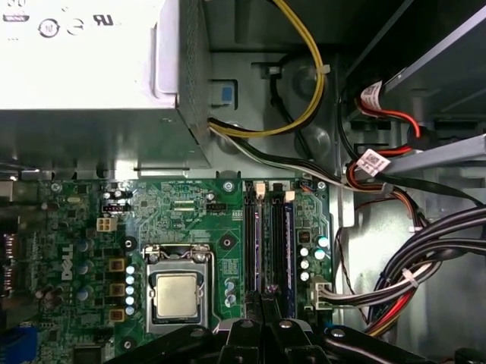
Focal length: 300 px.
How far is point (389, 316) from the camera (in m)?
0.181
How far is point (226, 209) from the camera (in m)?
0.234
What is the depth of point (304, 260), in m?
0.222
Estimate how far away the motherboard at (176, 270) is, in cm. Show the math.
Physical size ≈ 22.7 cm
Edge pixels: (33, 272), (331, 268)
Apparent size = √((331 − 33)² + (272 − 268)²) = 298 px
Depth = focal length × physical size / apparent size = 300 × 22.7 / 298 = 22.9 cm
